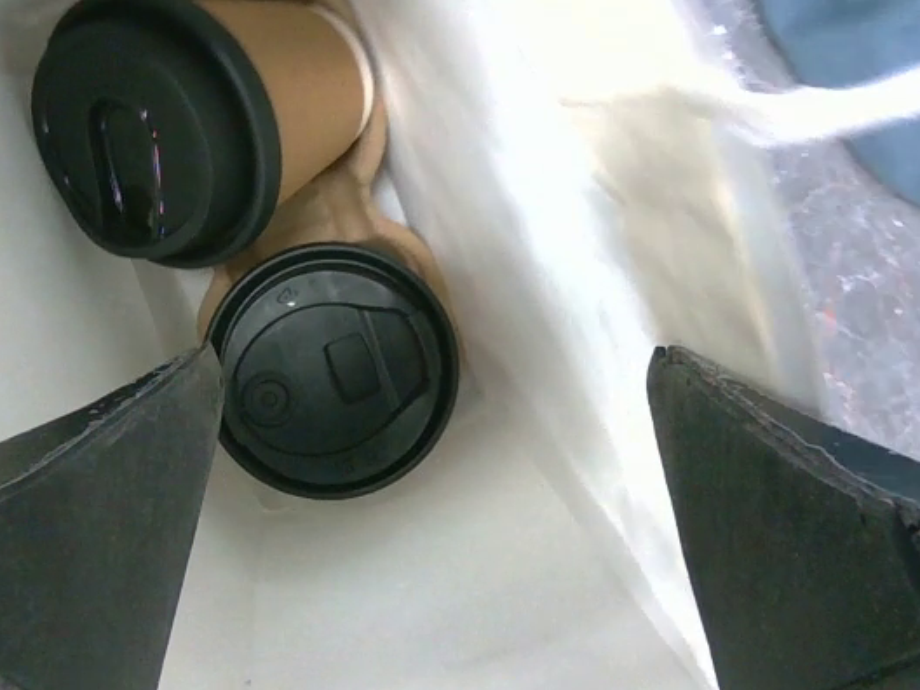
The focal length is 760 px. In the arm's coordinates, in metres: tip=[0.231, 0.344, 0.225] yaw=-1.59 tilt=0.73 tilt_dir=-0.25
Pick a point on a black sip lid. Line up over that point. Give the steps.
Black sip lid: pixel (330, 335)
Spot straight below the gripper: (375, 271)
Error right in the picture ≈ -0.016 m
Error up in the picture ≈ -0.020 m
Picture right, in the arm's axes = (cos(yaw), sin(yaw)) = (cos(-1.59), sin(-1.59)) = (-0.019, -1.000)
Picture up, in the arm's axes = (-sin(yaw), cos(yaw)) = (1.000, -0.019)
Move = error right * picture right + error up * picture up = -0.016 * (-0.019, -1.000) + (-0.020) * (1.000, -0.019) = (-0.020, 0.016) m
Target = tip + move = (0.231, 0.344) + (-0.020, 0.016) = (0.211, 0.360) m
Distance to move = sqrt((-0.020)^2 + 0.016^2) = 0.026 m
Lined up to begin with (within 0.02 m)? 0.026 >= 0.02, so no
